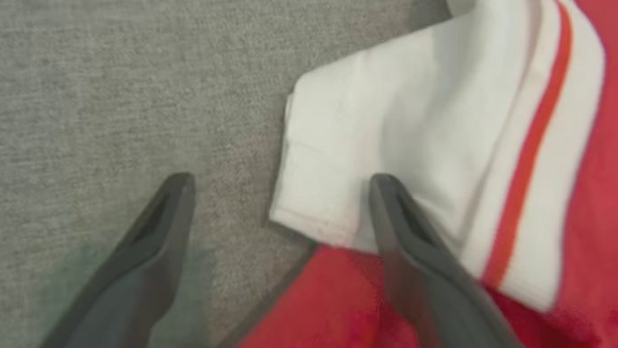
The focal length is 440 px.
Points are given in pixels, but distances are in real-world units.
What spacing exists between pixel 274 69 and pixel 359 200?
0.143 feet

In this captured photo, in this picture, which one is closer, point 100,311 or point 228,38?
point 100,311

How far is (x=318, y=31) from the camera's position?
0.129 meters

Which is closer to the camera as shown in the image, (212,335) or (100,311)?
(100,311)

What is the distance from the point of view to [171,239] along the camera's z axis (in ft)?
0.273

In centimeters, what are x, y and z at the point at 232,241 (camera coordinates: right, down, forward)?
(-1.9, 1.7, 10.8)

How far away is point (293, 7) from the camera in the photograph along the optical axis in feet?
0.420

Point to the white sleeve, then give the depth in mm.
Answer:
(395, 116), 111 mm

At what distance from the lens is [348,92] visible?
0.378ft

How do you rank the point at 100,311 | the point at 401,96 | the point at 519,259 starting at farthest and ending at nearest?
the point at 401,96 > the point at 519,259 > the point at 100,311

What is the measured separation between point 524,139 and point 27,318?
0.379 ft

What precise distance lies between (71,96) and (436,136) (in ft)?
0.287

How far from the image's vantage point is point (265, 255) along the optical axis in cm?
10.9

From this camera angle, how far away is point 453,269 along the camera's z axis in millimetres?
79

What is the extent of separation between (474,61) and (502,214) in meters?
0.037

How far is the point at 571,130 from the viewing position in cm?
10.2

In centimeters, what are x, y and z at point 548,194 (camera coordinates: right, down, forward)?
(5.1, 0.4, 9.7)

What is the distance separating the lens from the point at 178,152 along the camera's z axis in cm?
10.8
